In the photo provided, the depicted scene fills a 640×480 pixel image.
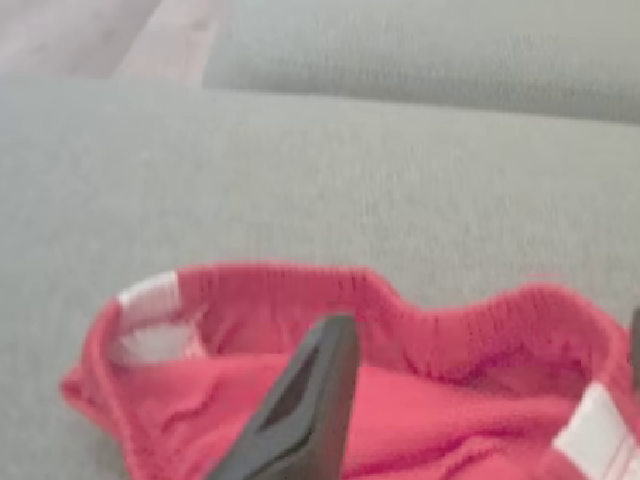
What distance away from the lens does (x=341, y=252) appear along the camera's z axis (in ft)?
0.945

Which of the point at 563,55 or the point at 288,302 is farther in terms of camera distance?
the point at 563,55

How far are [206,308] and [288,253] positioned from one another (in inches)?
2.66

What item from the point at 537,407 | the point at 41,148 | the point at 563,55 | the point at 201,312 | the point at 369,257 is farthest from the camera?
the point at 563,55

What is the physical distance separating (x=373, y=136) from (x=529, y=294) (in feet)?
0.655

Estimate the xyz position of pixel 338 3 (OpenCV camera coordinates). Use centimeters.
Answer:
(1.8, -21.0, 63.6)

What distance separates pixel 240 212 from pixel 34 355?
0.328ft

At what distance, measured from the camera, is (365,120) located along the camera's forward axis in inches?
15.77

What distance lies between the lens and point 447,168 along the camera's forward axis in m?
0.350

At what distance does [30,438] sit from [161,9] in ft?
5.015

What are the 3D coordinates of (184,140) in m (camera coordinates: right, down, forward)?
(-0.065, -0.049, 0.372)

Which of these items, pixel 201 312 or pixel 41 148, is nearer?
pixel 201 312

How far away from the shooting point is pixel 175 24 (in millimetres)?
1560

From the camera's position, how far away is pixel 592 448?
0.139 metres

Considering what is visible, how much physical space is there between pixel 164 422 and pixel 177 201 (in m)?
0.138

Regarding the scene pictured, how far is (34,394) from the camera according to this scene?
0.232 metres

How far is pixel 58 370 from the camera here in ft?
0.784

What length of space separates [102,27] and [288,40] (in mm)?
1023

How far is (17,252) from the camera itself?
291 millimetres

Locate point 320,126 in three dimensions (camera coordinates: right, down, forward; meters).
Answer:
(0.001, -0.062, 0.395)

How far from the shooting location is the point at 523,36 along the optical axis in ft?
1.981

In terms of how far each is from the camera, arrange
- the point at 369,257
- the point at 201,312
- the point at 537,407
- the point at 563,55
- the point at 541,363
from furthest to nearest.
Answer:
the point at 563,55 > the point at 369,257 > the point at 201,312 > the point at 541,363 > the point at 537,407
